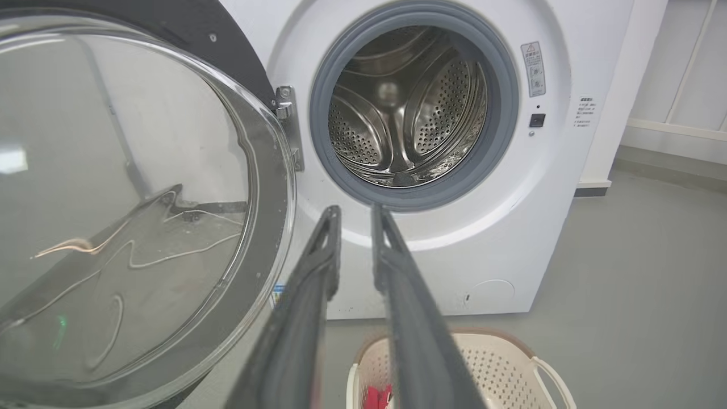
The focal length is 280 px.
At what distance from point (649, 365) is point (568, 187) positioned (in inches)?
17.76

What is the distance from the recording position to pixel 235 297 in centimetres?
33.6

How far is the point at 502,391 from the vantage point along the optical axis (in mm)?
490

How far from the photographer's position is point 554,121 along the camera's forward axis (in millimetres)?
456

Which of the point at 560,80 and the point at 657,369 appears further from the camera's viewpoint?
the point at 657,369

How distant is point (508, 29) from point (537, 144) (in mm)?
195

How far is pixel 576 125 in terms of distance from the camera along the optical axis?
17.41 inches

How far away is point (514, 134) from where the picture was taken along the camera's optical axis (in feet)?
1.551

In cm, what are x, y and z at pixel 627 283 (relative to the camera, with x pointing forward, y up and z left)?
(75.0, -24.4, -75.4)

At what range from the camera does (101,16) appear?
0.199 meters

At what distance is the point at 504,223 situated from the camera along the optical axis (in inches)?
20.95

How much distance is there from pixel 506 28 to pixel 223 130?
0.412 metres

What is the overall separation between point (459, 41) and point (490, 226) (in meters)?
0.333

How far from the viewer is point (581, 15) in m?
0.371

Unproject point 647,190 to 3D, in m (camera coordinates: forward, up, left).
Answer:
(1.202, 0.031, -1.304)

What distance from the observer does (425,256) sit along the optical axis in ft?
1.869

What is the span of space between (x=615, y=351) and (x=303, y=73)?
0.861 meters

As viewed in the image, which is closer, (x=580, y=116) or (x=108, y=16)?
(x=108, y=16)

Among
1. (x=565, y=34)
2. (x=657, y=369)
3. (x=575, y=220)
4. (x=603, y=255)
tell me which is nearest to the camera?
(x=565, y=34)

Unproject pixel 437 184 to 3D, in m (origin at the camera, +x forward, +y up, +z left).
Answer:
(0.541, 0.025, -0.148)

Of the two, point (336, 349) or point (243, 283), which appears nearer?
point (243, 283)

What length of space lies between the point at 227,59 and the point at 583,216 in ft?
4.182

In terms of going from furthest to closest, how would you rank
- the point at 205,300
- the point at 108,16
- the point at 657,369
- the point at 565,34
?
the point at 657,369 > the point at 565,34 > the point at 205,300 > the point at 108,16
